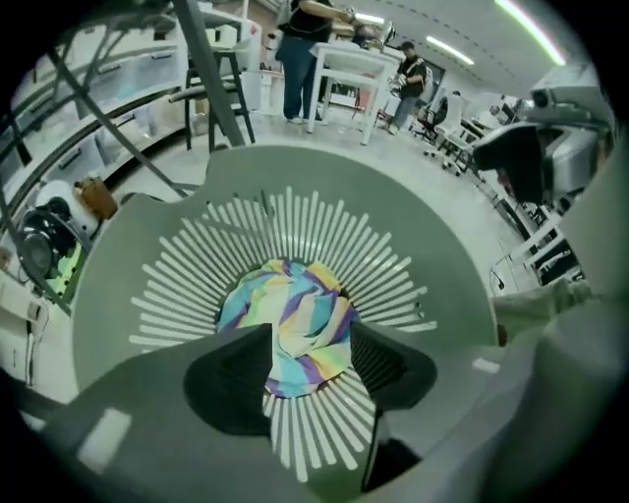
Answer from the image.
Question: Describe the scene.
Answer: A gripper with two dark fingers is over a greenish-grey slotted basket with a crumpled, colourful cloth in it. Behind it, people are standing near a white table in a brightly lit room. Shelves with bins are on the left, and chairs and equipment are on the right.

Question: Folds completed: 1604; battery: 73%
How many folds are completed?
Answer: 1604 folds are completed.

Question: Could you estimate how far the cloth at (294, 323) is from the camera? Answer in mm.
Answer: The cloth at (294, 323) has a depth from the camera of 266 millimetres.

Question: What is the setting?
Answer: It looks like a lab or workshop room with a pale floor and bright ceiling lights.

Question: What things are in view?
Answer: A slotted basket, a multicoloured cloth, dark gripper fingers, a stool, a white table, storage bins, chairs and people are in view.

